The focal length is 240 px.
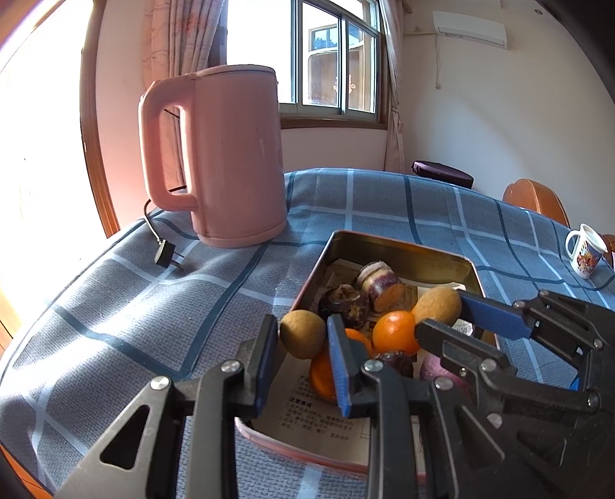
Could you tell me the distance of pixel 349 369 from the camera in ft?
0.250

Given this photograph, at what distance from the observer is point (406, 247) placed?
0.715ft

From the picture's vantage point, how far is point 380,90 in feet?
5.600

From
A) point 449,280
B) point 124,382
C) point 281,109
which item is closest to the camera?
point 124,382

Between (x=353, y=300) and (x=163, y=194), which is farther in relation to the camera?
(x=163, y=194)

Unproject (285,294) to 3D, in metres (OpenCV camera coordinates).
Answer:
(-0.015, 0.030, 0.220)

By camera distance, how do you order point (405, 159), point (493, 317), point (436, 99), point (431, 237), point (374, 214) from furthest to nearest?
point (405, 159) > point (436, 99) > point (374, 214) > point (431, 237) > point (493, 317)

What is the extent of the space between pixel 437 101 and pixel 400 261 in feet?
8.402

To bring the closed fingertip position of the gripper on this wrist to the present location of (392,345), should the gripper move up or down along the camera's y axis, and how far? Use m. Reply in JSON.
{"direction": "down", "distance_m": 0.022}

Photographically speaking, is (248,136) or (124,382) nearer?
(124,382)

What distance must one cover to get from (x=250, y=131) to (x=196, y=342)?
0.226 m

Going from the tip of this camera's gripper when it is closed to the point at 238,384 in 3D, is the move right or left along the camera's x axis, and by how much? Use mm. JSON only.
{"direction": "left", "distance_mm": 22}

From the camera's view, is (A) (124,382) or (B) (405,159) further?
(B) (405,159)

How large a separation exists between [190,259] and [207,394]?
0.790 ft

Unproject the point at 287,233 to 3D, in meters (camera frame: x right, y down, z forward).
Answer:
(-0.018, -0.040, 0.323)

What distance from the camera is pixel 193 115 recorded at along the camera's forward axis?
0.667ft

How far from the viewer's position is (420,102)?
180.4cm

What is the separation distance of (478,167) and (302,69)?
194.0cm

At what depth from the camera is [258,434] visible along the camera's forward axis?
81mm

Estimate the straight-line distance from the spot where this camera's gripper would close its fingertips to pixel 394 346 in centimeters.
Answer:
6.9

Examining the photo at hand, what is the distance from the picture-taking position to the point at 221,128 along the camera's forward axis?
218 millimetres

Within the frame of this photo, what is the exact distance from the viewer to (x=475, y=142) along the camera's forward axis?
164.1cm

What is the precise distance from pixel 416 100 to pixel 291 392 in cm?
274.9

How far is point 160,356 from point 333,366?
5.28 inches

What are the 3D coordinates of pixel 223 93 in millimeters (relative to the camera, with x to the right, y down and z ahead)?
(-82, -182, 194)

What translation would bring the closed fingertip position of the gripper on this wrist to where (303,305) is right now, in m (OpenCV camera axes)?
(0.002, -0.003, 0.039)

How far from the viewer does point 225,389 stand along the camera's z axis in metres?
0.067
